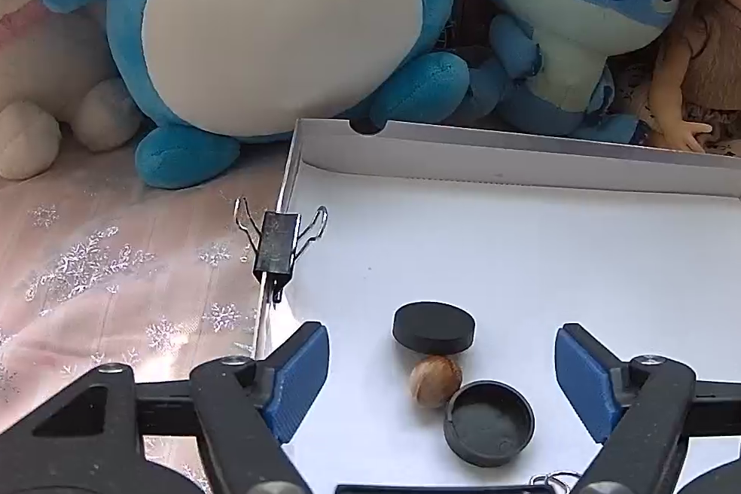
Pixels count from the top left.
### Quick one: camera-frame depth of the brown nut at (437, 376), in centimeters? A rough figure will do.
I'd estimate 20 centimeters.

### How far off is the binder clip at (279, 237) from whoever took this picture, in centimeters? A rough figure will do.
About 22 centimeters from the camera.

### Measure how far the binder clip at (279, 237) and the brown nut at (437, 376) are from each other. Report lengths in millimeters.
It comes to 82 millimeters.

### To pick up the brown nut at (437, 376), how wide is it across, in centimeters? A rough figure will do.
Somewhere near 2 centimeters.

